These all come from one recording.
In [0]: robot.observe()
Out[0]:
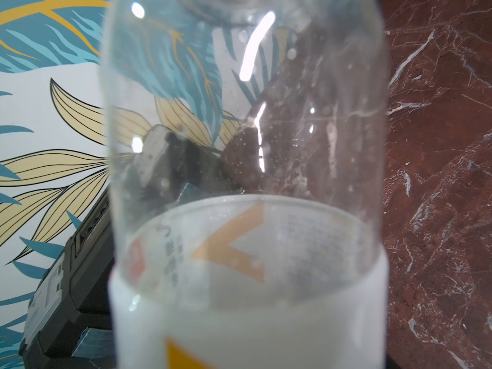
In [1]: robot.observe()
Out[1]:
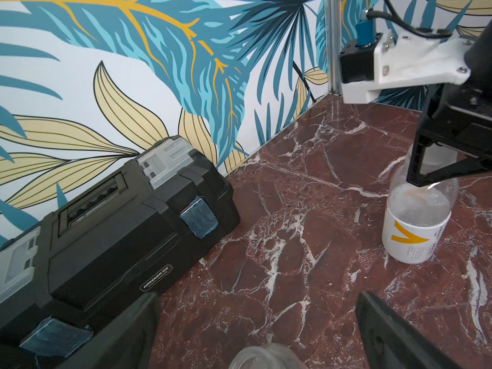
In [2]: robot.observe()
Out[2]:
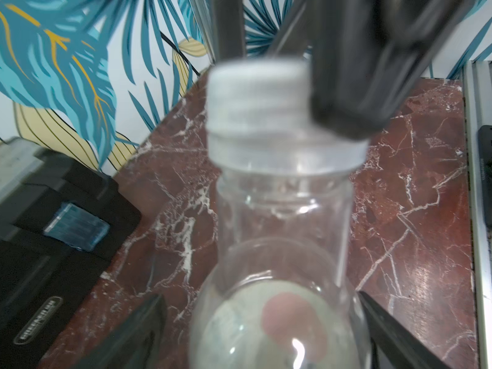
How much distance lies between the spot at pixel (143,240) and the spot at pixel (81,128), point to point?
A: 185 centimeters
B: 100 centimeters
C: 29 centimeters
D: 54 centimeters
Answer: C
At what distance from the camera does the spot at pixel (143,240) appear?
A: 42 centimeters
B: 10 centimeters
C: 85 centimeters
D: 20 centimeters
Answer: A
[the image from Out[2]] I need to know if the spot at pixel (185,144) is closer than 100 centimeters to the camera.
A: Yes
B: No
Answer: A
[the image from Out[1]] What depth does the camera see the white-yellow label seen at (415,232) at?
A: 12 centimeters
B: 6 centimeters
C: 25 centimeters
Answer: C
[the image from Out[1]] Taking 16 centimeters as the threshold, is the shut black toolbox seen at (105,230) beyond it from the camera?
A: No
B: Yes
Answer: B
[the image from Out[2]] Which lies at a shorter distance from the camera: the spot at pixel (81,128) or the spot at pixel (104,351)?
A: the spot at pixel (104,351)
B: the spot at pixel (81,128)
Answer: A
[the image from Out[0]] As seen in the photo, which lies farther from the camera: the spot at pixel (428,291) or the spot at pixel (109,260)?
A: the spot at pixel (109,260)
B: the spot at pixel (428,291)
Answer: A
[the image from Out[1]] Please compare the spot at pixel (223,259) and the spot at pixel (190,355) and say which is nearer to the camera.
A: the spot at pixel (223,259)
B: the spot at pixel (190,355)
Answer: B
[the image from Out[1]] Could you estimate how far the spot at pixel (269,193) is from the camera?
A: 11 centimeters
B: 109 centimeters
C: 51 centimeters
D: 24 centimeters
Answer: C
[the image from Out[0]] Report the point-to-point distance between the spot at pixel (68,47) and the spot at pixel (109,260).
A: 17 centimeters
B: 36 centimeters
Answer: B
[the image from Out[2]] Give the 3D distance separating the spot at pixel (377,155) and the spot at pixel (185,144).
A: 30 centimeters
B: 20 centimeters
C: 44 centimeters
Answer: C
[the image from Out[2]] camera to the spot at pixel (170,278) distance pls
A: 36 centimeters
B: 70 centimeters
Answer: A
